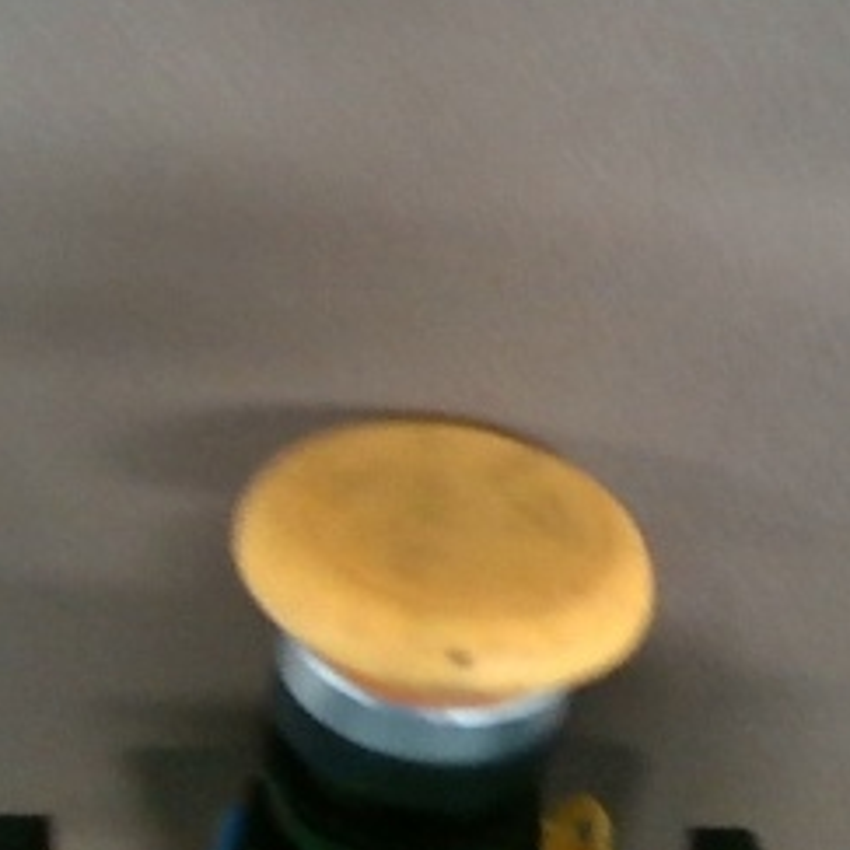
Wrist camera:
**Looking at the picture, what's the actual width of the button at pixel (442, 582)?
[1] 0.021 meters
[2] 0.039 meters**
2

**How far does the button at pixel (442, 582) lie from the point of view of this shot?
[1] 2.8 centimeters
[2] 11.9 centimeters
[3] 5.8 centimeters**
2

